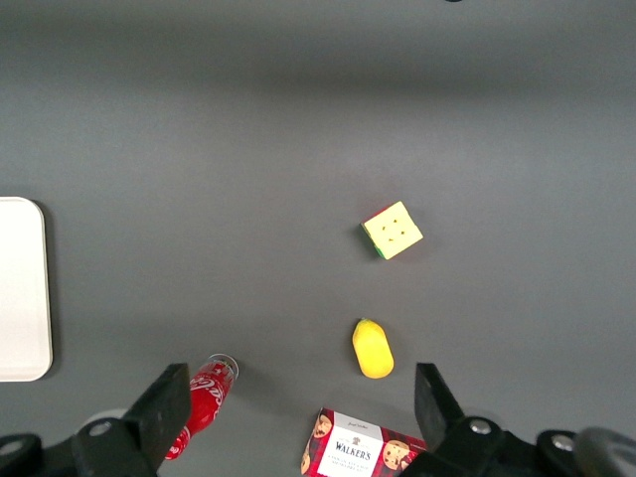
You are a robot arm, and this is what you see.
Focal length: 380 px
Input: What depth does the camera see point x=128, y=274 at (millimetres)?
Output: 554 mm
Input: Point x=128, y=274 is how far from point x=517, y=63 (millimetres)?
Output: 637 mm
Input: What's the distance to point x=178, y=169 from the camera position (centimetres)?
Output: 54.6 cm
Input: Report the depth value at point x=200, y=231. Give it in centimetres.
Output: 55.1 cm
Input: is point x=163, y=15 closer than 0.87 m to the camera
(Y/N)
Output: Y
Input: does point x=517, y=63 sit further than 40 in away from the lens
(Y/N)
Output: N
